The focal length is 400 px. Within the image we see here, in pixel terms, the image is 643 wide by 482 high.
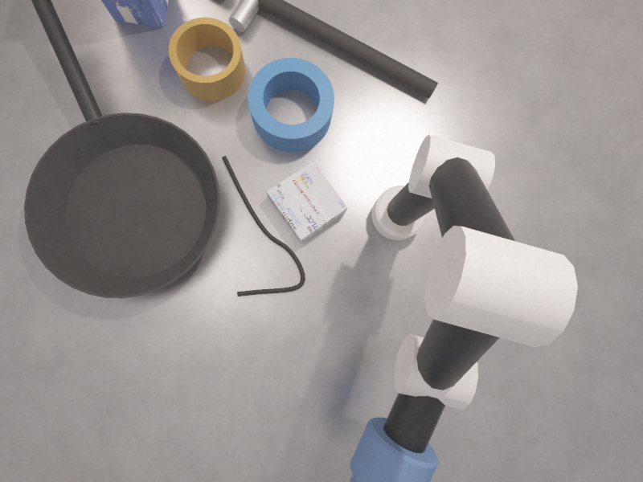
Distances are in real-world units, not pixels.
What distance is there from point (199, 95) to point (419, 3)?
1.209ft

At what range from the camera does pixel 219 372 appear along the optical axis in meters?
0.520

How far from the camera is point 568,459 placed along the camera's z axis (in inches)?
20.98

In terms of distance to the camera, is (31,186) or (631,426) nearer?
(31,186)

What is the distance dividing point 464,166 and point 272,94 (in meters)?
0.344

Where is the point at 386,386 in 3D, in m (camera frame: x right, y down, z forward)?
(0.087, 0.195, 0.531)

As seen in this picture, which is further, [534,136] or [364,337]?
[534,136]

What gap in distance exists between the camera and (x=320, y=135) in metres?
0.550

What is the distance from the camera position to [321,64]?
0.591 m

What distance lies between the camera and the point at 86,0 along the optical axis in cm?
58.2

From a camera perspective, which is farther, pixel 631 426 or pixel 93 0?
pixel 93 0

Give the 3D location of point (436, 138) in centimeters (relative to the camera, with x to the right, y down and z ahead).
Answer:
(10.3, -9.1, 35.2)

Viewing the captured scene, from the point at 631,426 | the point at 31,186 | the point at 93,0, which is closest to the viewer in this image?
the point at 31,186

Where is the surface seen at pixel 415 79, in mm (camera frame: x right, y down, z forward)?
(136, -233, 570)

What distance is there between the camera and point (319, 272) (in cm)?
54.7

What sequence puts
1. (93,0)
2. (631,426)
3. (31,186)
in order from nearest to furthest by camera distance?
(31,186) → (631,426) → (93,0)

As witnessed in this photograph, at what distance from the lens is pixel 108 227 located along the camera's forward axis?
1.751 feet

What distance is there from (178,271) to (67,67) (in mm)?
299

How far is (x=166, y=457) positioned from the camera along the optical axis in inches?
19.76

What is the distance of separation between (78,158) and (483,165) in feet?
1.659

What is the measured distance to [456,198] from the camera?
28.2 cm

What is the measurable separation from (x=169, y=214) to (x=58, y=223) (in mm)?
142

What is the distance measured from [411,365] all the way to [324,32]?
47.5cm
